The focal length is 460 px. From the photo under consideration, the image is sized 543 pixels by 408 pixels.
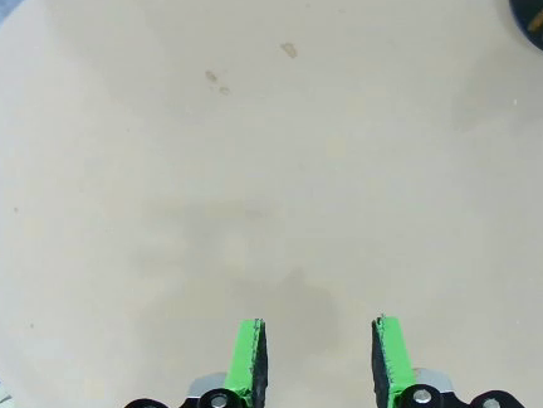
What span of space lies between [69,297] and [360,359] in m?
0.230

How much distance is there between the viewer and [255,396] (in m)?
0.115

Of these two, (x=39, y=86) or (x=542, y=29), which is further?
(x=39, y=86)

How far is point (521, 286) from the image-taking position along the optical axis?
0.307 metres

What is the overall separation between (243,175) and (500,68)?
20.7cm

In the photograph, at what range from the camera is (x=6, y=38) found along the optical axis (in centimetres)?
32.7

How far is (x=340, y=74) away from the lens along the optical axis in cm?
31.0

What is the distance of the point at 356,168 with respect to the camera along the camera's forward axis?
312mm

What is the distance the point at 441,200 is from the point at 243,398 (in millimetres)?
245

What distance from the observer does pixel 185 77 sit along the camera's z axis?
31.8 centimetres

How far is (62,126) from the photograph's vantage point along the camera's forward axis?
32.7 centimetres

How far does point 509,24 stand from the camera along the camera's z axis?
298mm

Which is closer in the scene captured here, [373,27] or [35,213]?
[373,27]

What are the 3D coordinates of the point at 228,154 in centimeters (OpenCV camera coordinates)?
(-3.1, -3.5, 31.8)

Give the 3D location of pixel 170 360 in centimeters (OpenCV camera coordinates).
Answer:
(-7.9, 11.8, 32.9)

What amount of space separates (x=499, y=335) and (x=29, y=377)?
0.393m

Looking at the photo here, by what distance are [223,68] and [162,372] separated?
0.758 ft

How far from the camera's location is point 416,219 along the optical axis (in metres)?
0.311

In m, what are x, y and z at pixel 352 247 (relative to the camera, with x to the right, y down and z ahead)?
(0.057, 0.030, 0.315)

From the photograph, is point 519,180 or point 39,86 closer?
point 519,180

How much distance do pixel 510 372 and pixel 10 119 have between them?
454 millimetres
